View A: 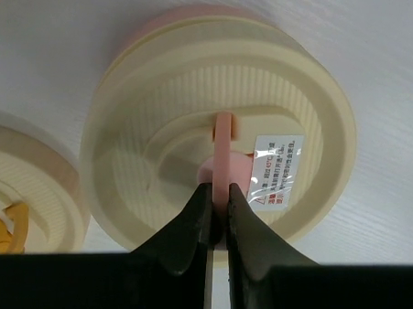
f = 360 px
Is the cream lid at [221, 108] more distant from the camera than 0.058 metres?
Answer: yes
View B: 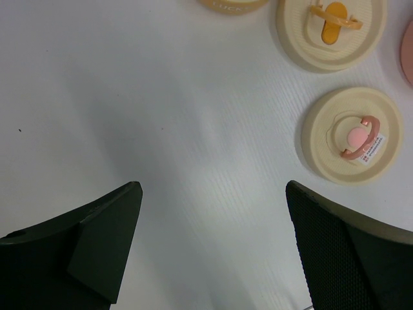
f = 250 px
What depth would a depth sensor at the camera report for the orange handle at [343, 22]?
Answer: 0.244 metres
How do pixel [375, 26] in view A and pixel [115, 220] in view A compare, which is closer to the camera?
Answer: pixel [115, 220] in view A
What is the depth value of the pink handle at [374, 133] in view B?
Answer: 0.258 metres
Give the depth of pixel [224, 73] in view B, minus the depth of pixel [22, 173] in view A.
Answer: 0.078 metres
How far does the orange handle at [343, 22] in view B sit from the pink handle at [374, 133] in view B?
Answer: 0.115 metres
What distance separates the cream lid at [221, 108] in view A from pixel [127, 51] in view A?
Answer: 0.043 metres
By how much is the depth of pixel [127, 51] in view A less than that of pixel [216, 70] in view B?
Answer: 0.139 metres
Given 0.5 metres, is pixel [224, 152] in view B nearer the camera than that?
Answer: yes
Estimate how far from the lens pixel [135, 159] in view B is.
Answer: 0.284 metres
